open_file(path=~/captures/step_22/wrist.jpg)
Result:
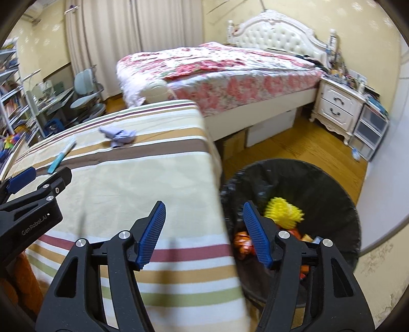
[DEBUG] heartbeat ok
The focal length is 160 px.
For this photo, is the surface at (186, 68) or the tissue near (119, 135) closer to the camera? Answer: the tissue near (119, 135)
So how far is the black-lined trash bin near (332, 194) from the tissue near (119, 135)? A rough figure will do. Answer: approximately 16 inches
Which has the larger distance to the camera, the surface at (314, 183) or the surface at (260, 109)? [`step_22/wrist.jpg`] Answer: the surface at (260, 109)
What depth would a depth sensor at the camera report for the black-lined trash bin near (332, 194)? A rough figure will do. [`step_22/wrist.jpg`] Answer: approximately 9 inches
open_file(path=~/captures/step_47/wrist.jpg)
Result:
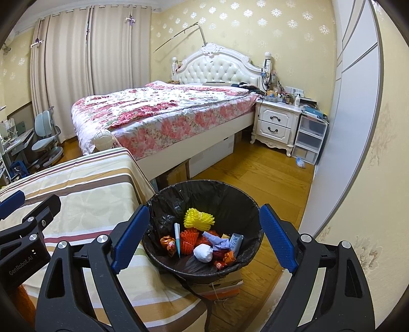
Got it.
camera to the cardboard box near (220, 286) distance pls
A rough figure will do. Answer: approximately 16 inches
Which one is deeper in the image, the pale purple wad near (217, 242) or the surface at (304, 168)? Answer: the surface at (304, 168)
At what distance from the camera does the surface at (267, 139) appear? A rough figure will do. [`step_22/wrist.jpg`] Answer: approximately 49 inches
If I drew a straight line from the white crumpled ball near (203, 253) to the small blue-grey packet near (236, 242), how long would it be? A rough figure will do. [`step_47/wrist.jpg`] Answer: approximately 3 inches
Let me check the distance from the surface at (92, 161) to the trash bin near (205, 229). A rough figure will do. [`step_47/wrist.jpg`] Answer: approximately 15 inches
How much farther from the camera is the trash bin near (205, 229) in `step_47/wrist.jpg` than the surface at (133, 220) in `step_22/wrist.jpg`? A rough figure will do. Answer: 10 inches
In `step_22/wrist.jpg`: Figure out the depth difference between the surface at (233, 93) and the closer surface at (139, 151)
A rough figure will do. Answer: approximately 20 inches
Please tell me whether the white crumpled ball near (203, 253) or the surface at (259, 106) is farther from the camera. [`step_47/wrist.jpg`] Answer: the surface at (259, 106)
